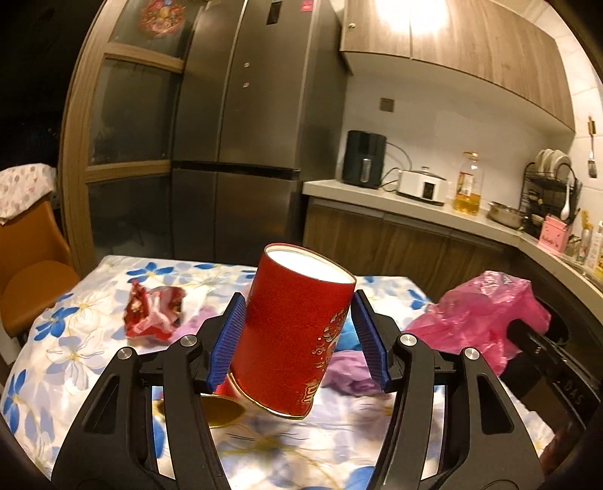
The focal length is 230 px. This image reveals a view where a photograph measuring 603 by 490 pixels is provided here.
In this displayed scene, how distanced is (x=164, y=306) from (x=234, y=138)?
31.48 inches

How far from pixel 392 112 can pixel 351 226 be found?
2.855ft

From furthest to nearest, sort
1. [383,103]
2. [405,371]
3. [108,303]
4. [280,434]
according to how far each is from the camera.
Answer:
1. [383,103]
2. [108,303]
3. [280,434]
4. [405,371]

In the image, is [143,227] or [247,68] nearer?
[247,68]

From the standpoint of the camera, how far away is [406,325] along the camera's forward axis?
373mm

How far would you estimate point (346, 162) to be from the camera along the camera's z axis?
1.165m

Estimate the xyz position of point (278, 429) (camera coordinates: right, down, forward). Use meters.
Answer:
(-0.020, 0.185, 0.167)

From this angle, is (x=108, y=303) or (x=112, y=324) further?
(x=108, y=303)

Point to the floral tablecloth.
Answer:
(75, 339)

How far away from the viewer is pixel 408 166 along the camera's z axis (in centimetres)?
123.1

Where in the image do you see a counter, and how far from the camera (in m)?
[415, 205], 0.794 m

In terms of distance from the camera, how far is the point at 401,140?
1216 millimetres

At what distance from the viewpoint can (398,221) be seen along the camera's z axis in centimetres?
84.7

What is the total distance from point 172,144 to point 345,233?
1033mm

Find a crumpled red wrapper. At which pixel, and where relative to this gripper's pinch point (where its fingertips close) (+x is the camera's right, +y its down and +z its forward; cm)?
(153, 313), offset (-16.9, 5.0, 8.7)

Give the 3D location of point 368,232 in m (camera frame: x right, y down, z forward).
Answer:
(0.284, -0.030, 0.905)

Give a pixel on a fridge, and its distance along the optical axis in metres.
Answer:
[241,132], 0.838 metres

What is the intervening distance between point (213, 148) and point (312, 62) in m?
0.556

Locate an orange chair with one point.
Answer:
(30,287)

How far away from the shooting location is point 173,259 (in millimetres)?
1233

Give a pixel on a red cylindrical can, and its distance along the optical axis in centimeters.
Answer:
(292, 332), 10.0 centimeters

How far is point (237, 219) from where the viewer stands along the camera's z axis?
3.141 ft

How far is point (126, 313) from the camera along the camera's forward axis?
0.228 meters
